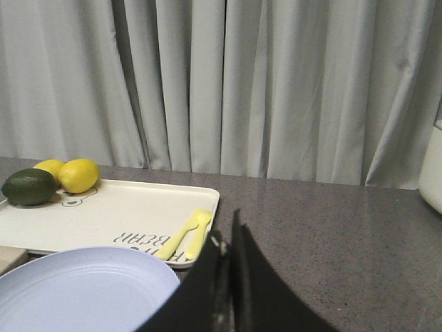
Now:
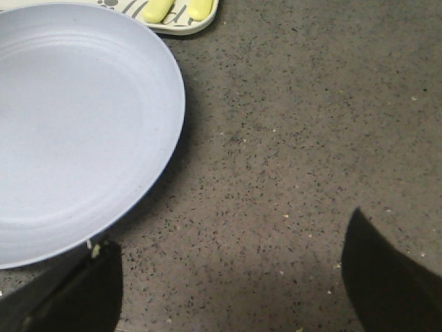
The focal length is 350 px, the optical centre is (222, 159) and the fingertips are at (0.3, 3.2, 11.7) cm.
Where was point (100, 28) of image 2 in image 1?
[127, 262]
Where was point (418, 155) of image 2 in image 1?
out of view
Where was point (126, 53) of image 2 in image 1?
[143, 277]
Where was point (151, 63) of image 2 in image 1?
[160, 282]
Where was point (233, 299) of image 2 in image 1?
out of view
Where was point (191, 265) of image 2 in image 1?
out of view
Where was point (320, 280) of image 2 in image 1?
out of view
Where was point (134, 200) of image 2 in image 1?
out of view
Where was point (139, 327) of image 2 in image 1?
out of view
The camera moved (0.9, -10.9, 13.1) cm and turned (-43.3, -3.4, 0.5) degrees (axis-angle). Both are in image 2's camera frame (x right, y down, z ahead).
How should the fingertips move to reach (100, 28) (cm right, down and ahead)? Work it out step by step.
In image 1: (127, 262)
Lens distortion: too large to triangulate
Depth by eye ≈ 30.7 cm
Right of the camera ≈ -10.6 cm
Down from the camera ≈ -11.3 cm
From the fingertips = (right, down, depth) - fingertips = (-10.6, -11.3, 30.7) - (0.3, 3.2, 11.7) = (-10.9, -14.5, 19.0) cm
Between the fingers? no
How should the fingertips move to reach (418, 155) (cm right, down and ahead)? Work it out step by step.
In image 1: out of view, so can't triangulate
Depth by eye ≈ 27.0 cm
Right of the camera = (x - centre x) · depth / focal length = (418 - 222) · 27.0 / 350 = 15.1 cm
Down from the camera = (y - centre y) · depth / focal length = (155 - 159) · 27.0 / 350 = -0.3 cm
From the fingertips = (right, down, depth) - fingertips = (15.1, -0.3, 27.0) - (0.3, 3.2, 11.7) = (14.8, -3.5, 15.3) cm
Between the fingers? no
